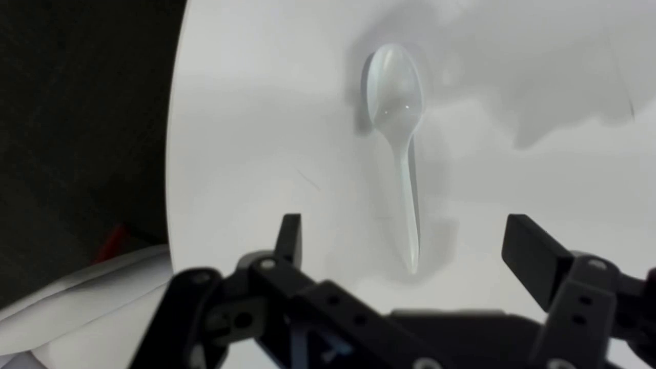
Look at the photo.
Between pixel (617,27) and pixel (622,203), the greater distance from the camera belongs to pixel (622,203).
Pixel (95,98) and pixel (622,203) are 118 centimeters apart.
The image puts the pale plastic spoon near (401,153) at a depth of 23 centimeters.
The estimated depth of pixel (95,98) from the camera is 103 centimeters.
